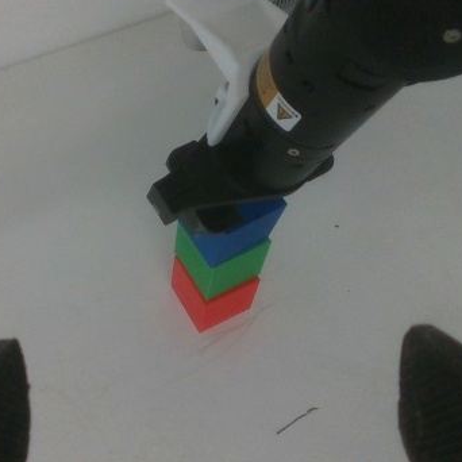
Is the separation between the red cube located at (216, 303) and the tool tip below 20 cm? No
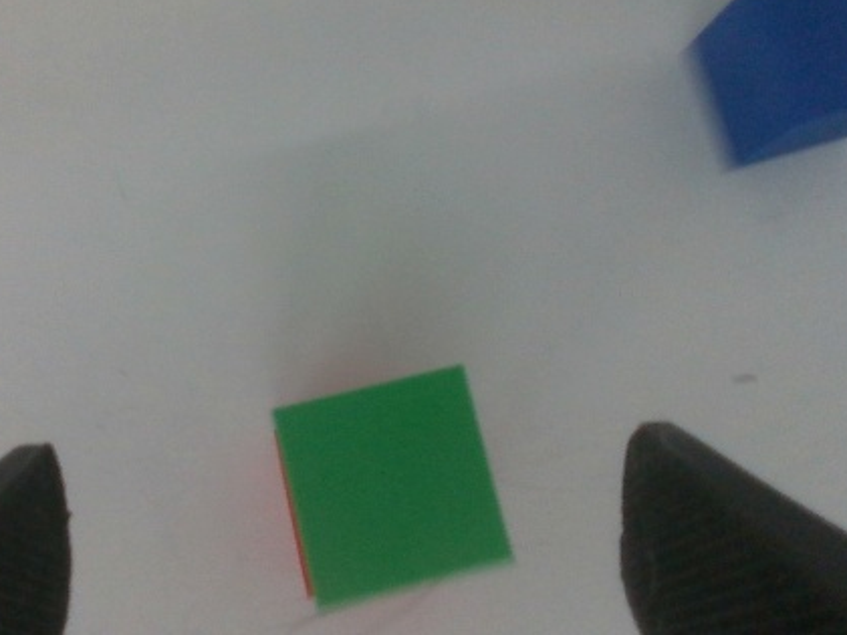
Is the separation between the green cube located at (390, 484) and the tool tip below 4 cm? No
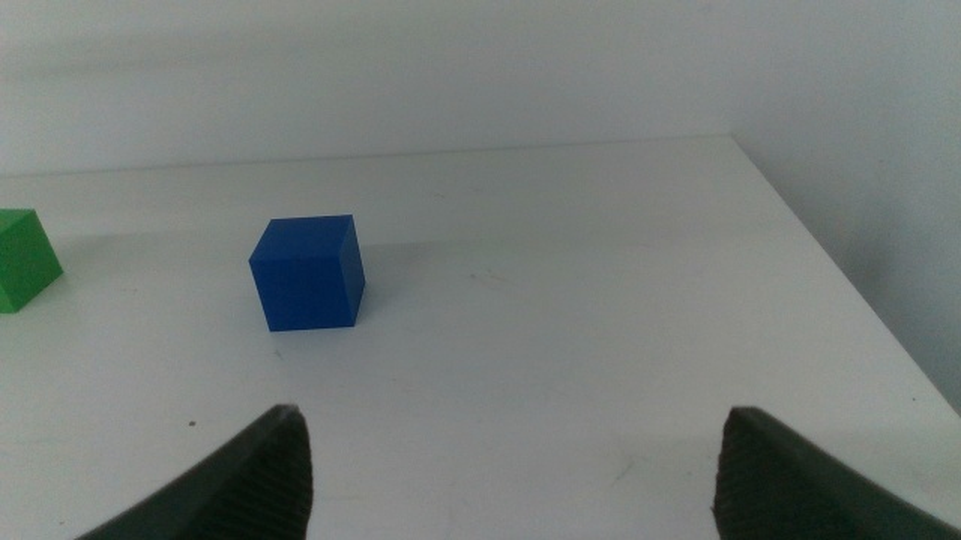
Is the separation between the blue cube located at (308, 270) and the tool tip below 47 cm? Yes
